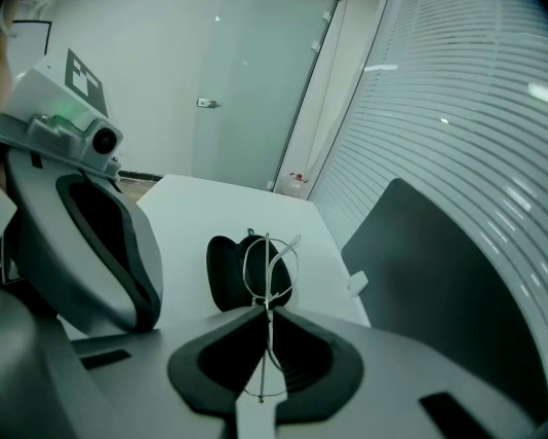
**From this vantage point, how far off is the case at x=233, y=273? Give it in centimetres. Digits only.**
25.4

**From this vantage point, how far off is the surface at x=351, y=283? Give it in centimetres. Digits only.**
30.4

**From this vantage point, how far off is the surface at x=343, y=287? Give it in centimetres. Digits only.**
31.5

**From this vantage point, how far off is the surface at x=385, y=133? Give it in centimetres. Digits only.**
33.2

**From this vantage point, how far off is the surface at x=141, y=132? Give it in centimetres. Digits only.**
111.3

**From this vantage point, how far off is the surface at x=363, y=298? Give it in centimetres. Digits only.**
27.1

